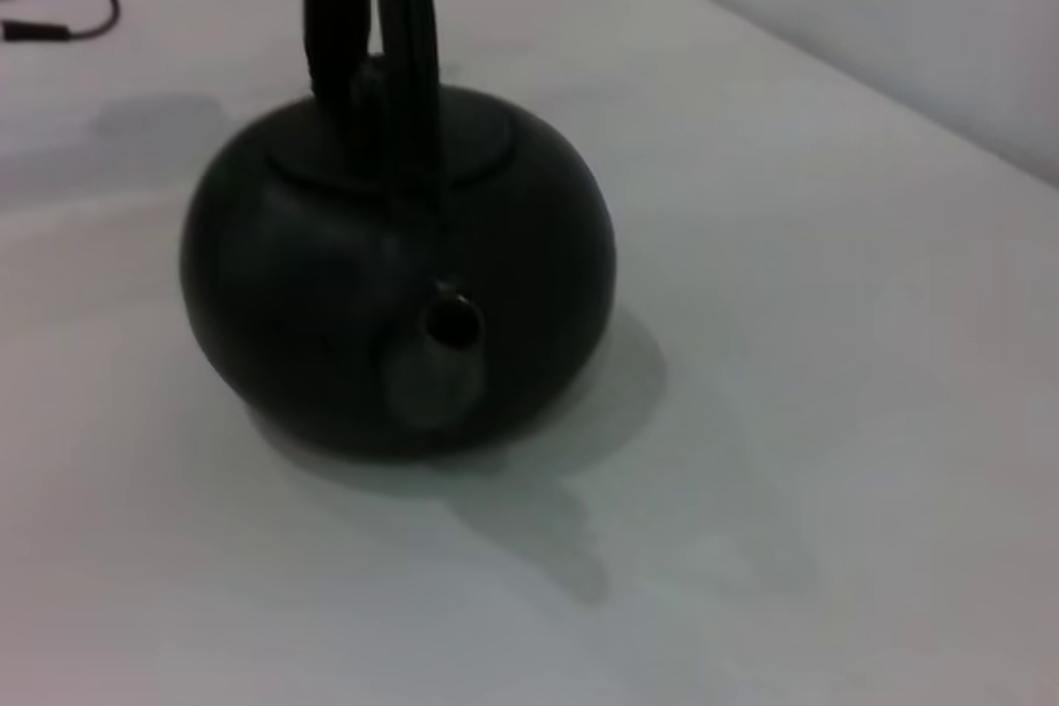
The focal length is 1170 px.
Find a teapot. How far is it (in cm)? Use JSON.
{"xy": [397, 242], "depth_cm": 30.0}
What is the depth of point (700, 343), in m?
0.405
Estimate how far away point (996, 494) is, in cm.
34.5
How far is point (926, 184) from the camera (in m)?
0.489
